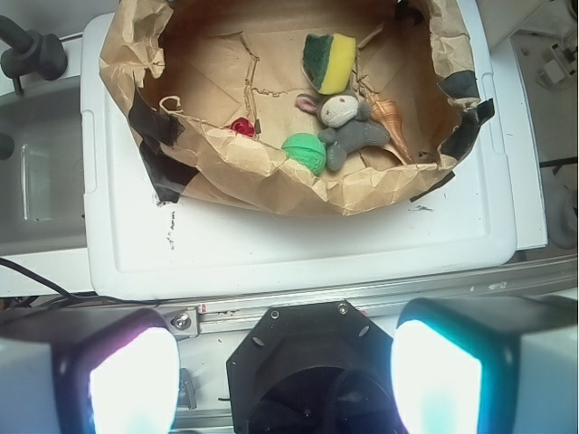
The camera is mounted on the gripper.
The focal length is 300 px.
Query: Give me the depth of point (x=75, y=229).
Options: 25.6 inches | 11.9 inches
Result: 11.9 inches
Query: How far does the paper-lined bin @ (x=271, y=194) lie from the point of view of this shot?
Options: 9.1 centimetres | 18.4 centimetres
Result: 18.4 centimetres
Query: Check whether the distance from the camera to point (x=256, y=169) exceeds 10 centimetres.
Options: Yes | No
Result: Yes
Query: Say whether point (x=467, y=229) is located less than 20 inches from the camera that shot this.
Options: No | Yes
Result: Yes
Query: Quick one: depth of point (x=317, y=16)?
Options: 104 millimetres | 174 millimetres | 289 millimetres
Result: 289 millimetres
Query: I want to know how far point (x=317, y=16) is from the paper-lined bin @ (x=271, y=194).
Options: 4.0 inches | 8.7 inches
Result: 8.7 inches
